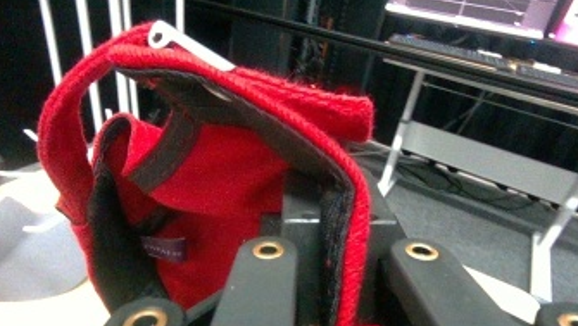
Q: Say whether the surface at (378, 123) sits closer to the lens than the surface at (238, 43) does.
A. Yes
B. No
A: B. No
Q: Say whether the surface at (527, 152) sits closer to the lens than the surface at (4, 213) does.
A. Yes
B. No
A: B. No
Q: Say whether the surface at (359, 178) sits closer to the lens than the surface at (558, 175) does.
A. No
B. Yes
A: B. Yes
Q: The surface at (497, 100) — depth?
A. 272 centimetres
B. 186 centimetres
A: B. 186 centimetres
